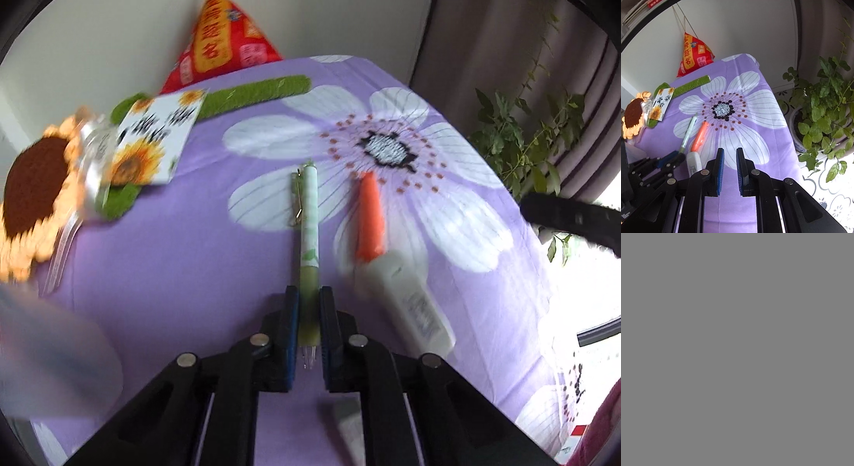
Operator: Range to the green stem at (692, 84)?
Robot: 286 millimetres.
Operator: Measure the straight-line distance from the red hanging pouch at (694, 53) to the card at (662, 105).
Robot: 236 millimetres.
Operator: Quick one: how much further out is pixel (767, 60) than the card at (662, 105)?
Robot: 323 millimetres.
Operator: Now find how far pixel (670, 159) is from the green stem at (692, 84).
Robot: 208 millimetres.
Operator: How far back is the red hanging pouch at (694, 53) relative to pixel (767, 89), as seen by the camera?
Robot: 126 millimetres.
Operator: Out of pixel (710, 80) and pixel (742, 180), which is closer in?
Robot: Pixel (742, 180).
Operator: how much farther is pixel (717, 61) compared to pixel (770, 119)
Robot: 148 millimetres.
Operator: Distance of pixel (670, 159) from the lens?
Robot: 172 millimetres.
